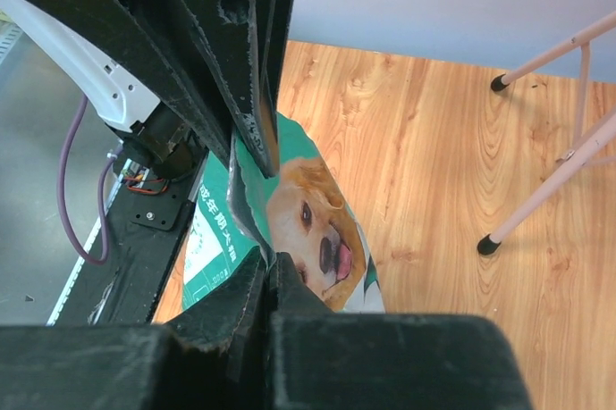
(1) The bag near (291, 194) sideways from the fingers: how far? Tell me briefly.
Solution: Should be 8 millimetres right.
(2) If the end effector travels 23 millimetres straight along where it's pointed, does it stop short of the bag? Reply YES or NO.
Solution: YES
